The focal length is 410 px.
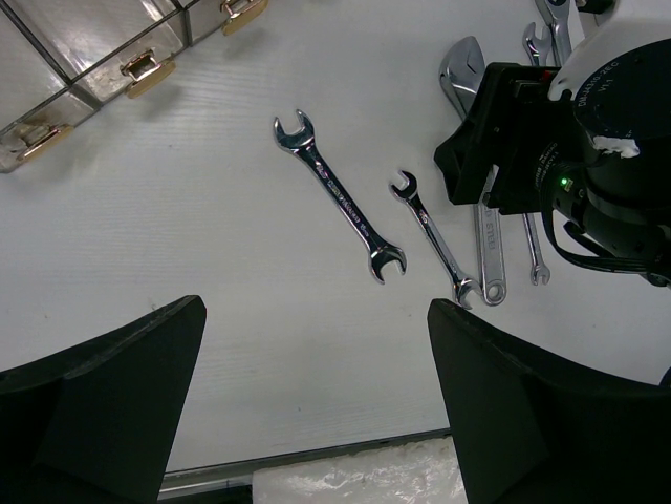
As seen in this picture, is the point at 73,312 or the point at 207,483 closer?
the point at 73,312

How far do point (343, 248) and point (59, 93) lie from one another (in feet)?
0.735

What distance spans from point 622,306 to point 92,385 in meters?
0.525

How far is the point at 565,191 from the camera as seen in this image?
23.4 centimetres

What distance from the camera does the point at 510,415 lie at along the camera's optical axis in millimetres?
85

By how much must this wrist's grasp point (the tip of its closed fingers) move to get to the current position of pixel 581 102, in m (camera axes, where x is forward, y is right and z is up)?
(0.015, 0.107, 0.080)

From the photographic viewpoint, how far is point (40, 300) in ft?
0.977

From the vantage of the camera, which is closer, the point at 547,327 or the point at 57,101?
the point at 57,101

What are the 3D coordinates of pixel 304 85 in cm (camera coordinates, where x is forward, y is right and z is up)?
(32.8, -2.2, 13.9)

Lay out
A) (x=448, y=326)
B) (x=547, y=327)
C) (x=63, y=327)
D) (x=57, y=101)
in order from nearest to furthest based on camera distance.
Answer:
(x=448, y=326), (x=57, y=101), (x=63, y=327), (x=547, y=327)

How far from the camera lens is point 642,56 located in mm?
156

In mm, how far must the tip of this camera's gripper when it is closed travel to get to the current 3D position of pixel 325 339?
220

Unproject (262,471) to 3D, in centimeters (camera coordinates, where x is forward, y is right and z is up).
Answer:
(36.3, -6.1, -19.0)

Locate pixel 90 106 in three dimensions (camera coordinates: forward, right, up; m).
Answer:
(0.276, -0.164, 0.104)

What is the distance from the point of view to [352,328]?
368 millimetres

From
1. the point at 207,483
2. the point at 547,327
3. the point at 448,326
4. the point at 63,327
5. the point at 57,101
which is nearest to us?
the point at 448,326

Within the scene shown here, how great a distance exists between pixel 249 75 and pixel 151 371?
27.0 centimetres

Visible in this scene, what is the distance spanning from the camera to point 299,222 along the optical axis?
34.2 cm

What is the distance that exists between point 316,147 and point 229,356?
0.614 feet

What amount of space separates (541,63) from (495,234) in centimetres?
16.5

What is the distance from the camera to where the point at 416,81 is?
1.156 feet

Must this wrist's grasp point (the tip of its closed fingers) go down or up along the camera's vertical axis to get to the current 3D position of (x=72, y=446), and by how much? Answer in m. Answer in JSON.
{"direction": "down", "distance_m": 0.018}

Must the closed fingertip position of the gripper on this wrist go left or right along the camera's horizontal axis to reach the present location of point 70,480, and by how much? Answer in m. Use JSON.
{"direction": "left", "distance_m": 0.043}

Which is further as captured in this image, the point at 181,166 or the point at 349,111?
the point at 349,111

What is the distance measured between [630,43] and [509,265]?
0.820 ft

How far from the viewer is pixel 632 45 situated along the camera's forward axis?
0.177m

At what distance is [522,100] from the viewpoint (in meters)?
0.242
